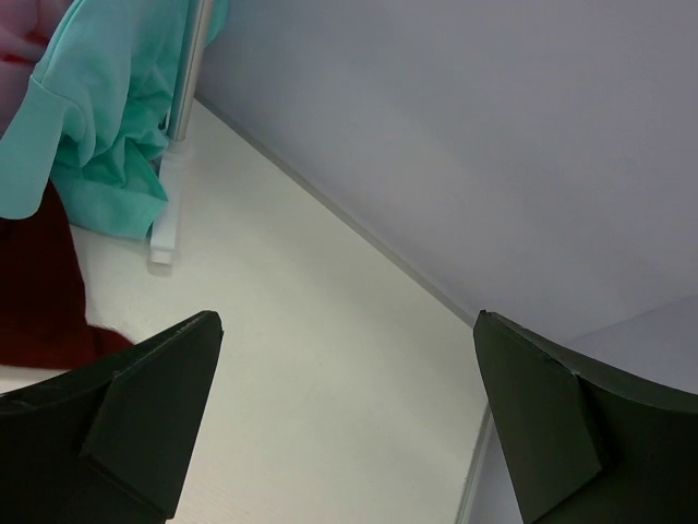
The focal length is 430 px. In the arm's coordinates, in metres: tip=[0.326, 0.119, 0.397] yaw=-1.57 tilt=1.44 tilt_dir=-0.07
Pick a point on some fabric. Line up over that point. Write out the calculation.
Fabric: pixel (47, 333)
Spot straight below the gripper: (171, 459)
Error right in the image ≈ -0.141 m
Error up in the image ≈ 0.096 m
Image right, in the arm's axes = (cos(yaw), sin(yaw)) = (cos(-1.57), sin(-1.57)) = (0.001, -1.000)
Image up, in the arm's axes = (-sin(yaw), cos(yaw)) = (1.000, 0.001)
Move = error right · image right + error up · image up = -0.141 · (0.001, -1.000) + 0.096 · (1.000, 0.001) = (0.096, 0.141) m
New position = tip + move = (0.326, 0.119) + (0.096, 0.141) = (0.422, 0.260) m
Distance to move = √(0.096² + 0.141²) = 0.171 m
Lined up already (within 0.02 m)? 0.171 ≥ 0.02, so no
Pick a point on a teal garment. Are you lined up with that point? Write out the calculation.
Teal garment: pixel (83, 130)
Spot straight below the gripper: (171, 459)
Error right in the image ≈ -0.145 m
Error up in the image ≈ 0.215 m
Image right, in the arm's axes = (cos(yaw), sin(yaw)) = (cos(-1.57), sin(-1.57)) = (0.001, -1.000)
Image up, in the arm's axes = (-sin(yaw), cos(yaw)) = (1.000, 0.001)
Move = error right · image right + error up · image up = -0.145 · (0.001, -1.000) + 0.215 · (1.000, 0.001) = (0.215, 0.145) m
New position = tip + move = (0.326, 0.119) + (0.215, 0.145) = (0.541, 0.264) m
Distance to move = √(0.215² + 0.145²) = 0.259 m
Lined up (within 0.02 m)? 0.259 ≥ 0.02, so no
